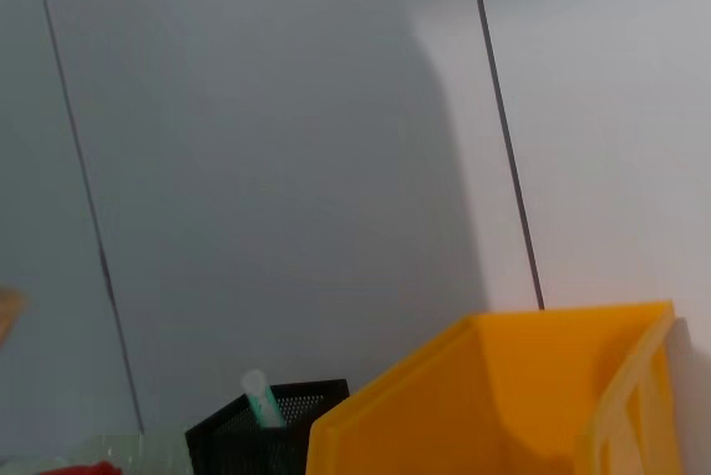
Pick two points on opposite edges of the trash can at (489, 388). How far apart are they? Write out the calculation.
Physical size: about 18.4 cm
Edge pixels: (362, 388), (668, 388)
Size in the image = 668 - 362 = 306 px
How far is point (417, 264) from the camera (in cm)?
55.9
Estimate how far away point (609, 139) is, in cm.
49.0
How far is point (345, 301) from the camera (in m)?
0.59
